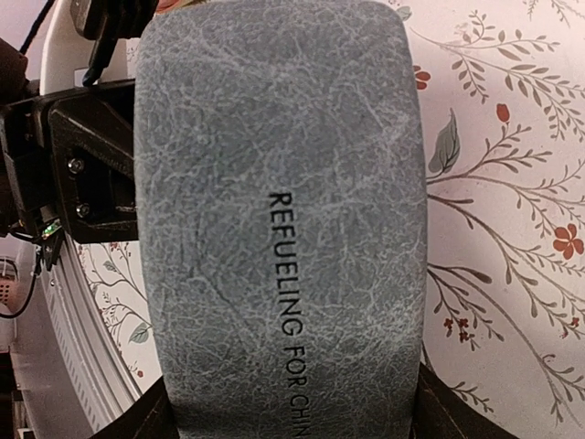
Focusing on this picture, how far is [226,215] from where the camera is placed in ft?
0.208

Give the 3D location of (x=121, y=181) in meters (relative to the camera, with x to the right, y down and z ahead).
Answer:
(-0.075, -0.016, 0.122)

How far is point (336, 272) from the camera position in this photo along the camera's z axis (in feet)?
0.213

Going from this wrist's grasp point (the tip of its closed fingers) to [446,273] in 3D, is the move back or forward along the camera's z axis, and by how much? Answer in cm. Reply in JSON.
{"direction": "forward", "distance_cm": 2.2}

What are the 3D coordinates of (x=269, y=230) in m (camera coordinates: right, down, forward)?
(-0.005, 0.003, 0.064)

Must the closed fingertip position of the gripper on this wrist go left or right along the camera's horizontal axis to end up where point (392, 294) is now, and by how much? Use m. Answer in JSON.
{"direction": "right", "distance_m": 0.021}

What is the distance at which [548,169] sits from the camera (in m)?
0.098

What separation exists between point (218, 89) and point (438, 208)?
0.101 meters

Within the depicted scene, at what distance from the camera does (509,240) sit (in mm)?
103

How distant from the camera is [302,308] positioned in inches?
2.57

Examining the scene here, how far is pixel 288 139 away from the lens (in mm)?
61

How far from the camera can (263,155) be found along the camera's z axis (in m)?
0.062

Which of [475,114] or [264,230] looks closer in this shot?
[264,230]

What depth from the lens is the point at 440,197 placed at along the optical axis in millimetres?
122

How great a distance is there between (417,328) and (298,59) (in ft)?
0.219

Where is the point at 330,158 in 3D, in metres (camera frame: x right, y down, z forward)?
(0.007, -0.012, 0.062)

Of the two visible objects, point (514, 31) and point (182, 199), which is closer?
point (182, 199)

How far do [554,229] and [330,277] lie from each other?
0.100m

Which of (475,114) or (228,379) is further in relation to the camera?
(475,114)

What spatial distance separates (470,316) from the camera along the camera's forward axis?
0.106m

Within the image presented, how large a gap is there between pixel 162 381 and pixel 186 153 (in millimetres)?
65

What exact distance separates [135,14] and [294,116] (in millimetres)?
104

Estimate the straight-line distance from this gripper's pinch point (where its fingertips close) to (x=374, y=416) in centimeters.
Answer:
3.0

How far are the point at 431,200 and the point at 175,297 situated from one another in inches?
4.20

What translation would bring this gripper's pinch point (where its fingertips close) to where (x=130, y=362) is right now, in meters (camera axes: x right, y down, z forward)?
(-0.135, 0.066, 0.119)
